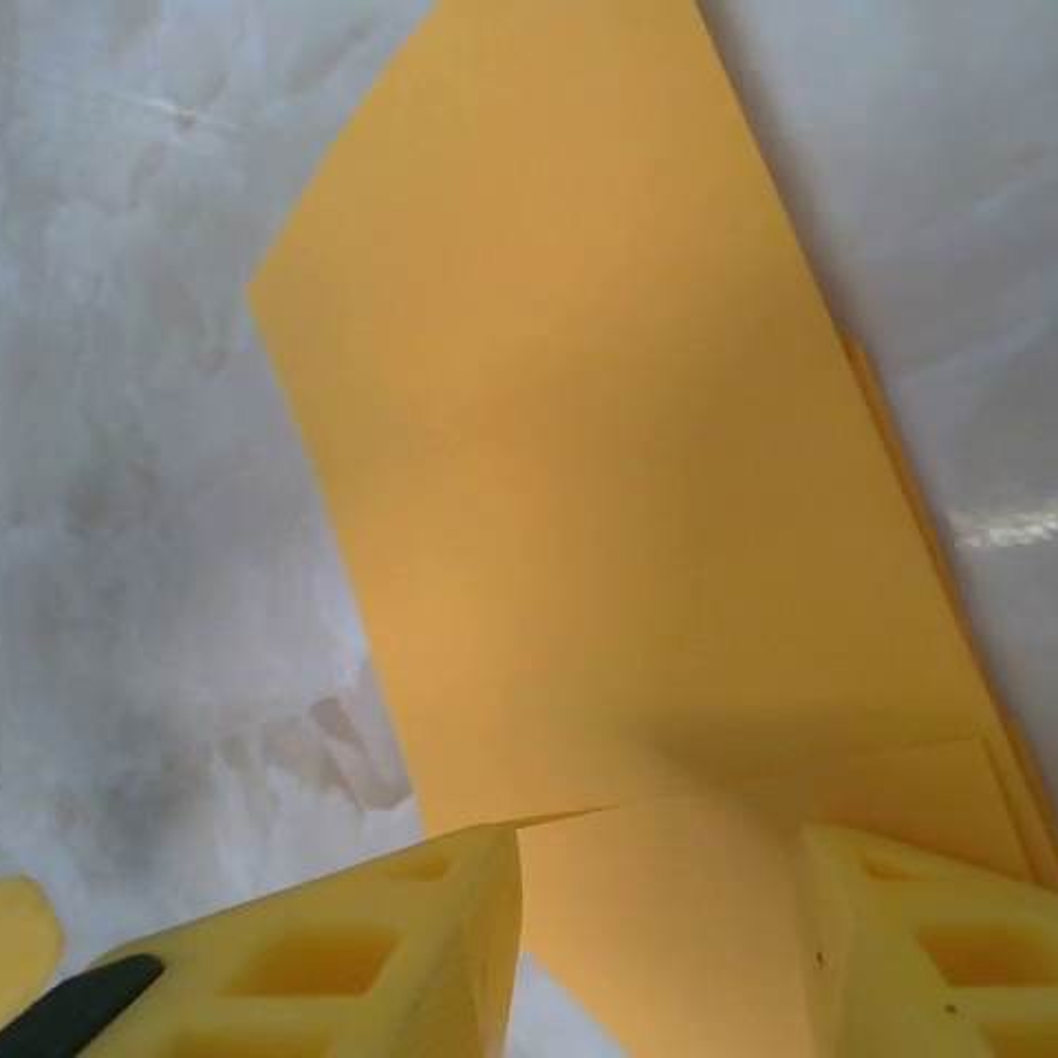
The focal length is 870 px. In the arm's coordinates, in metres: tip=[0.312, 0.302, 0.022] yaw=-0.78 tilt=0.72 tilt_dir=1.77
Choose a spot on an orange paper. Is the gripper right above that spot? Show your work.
Orange paper: at (589, 486)
Spot straight below the gripper: (723, 827)
Gap right in the picture ≈ -0.019 m
Gap up in the picture ≈ 0.040 m
Picture right, in the arm's axes = (cos(yaw), sin(yaw)) = (cos(-0.78), sin(-0.78)) = (0.711, -0.703)
Picture up, in the arm's axes = (-sin(yaw), cos(yaw)) = (0.703, 0.711)
Move = gap right · picture right + gap up · picture up = -0.019 · (0.711, -0.703) + 0.040 · (0.703, 0.711) = (0.015, 0.042) m
Goal = tip + move = (0.312, 0.302) + (0.015, 0.042) = (0.327, 0.344) m
Length of the move = √(0.015² + 0.042²) = 0.045 m
Lined up (within 0.02 m)? 0.045 ≥ 0.02, so no
